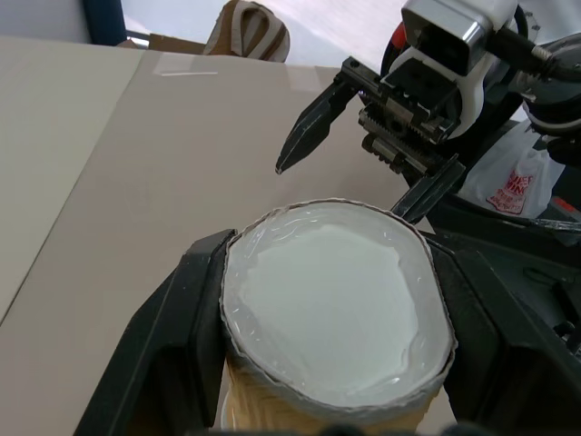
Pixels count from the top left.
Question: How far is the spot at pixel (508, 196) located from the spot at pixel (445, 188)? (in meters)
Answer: roughly 0.970 meters

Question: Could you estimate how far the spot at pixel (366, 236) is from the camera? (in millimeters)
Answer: It's roughly 88 millimeters from the lens.

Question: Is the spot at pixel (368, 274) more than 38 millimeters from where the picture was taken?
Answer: yes

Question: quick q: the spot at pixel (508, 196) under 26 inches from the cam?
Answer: no

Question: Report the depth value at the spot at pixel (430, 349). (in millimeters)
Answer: About 66 millimeters.

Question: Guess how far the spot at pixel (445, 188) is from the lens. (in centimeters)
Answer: The camera is 19.0 centimeters from the spot at pixel (445, 188).

